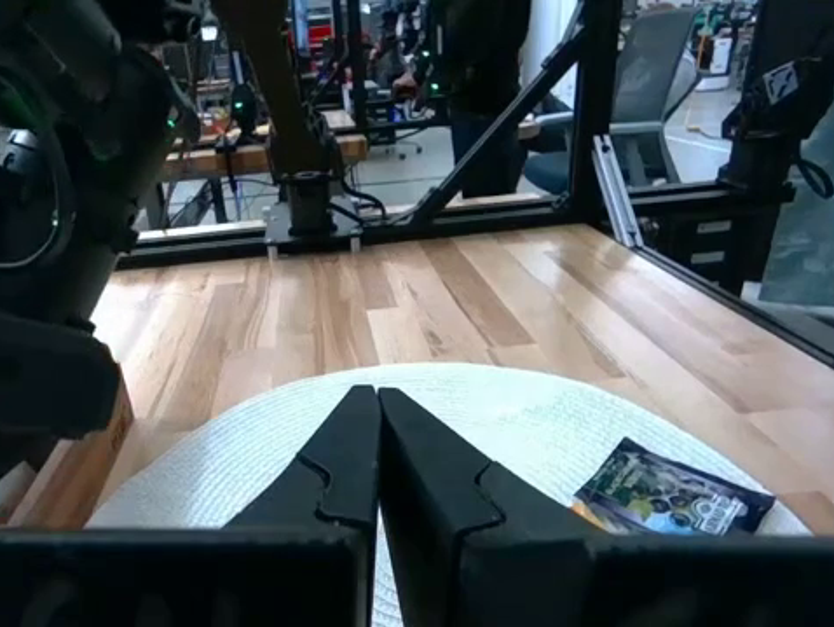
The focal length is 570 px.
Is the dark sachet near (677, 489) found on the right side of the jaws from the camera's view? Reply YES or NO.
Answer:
YES
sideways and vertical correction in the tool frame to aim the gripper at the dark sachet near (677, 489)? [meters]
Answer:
right 0.173 and down 0.131
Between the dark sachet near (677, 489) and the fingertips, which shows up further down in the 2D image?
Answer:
the dark sachet near (677, 489)
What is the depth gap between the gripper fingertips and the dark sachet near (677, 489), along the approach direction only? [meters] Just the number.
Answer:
0.154
